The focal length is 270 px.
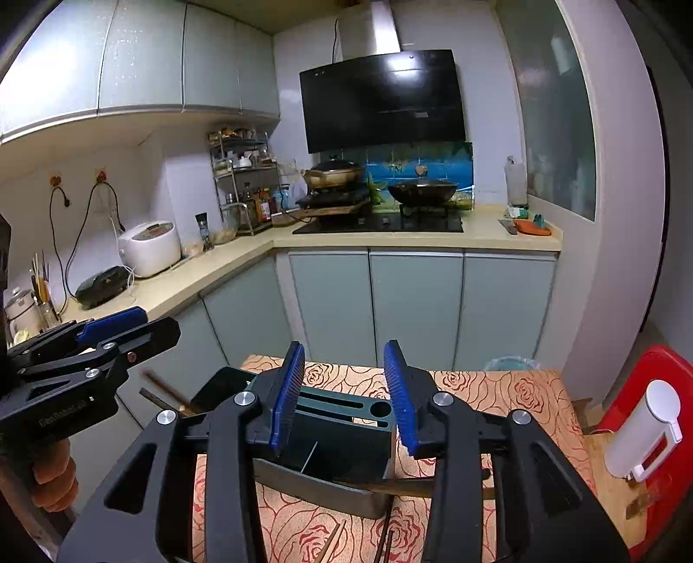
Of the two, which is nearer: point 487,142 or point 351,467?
point 351,467

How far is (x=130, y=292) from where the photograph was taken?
770 millimetres

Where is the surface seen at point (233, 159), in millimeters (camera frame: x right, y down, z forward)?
(-566, -637, 1170)

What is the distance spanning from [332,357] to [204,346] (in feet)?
2.262

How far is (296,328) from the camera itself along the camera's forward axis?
1.330 metres

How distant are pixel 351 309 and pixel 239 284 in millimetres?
483

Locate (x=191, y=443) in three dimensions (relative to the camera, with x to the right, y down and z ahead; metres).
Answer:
(-0.048, 0.050, 0.063)

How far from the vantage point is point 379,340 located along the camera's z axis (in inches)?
46.43

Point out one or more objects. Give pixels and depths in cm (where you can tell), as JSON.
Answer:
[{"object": "white dispenser", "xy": [646, 433]}, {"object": "grey-green utensil holder", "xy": [329, 451], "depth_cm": 23.7}, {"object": "long wooden utensil", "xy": [390, 487], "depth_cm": 15.6}]

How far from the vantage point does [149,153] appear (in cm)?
92.3

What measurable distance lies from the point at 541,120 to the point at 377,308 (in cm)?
111.5

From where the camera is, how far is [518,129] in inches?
39.47

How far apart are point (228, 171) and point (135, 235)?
58.9 centimetres

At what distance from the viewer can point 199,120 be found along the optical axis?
38.34 inches

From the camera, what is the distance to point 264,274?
112.7 cm

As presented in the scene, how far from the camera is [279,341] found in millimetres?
1247

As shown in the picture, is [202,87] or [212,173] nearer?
[202,87]

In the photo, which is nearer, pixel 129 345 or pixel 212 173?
pixel 129 345
